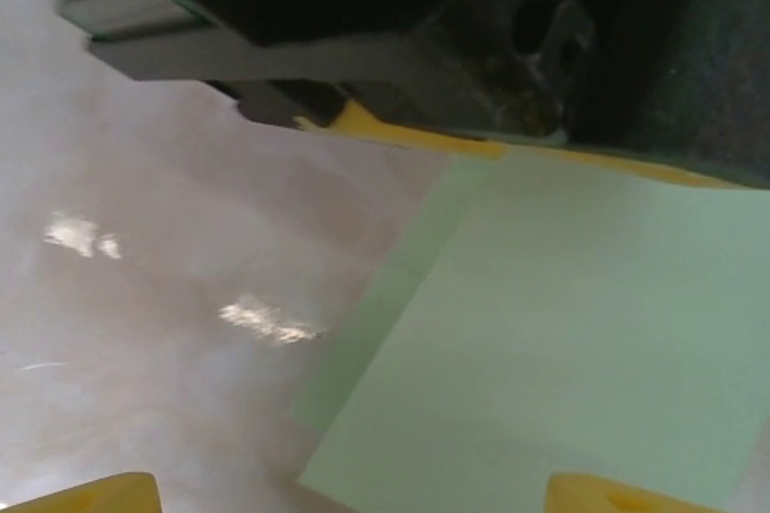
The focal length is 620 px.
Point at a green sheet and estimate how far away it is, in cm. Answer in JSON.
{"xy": [608, 322], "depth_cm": 14.9}
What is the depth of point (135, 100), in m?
0.156
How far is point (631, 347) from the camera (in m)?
0.149
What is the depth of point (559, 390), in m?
0.147
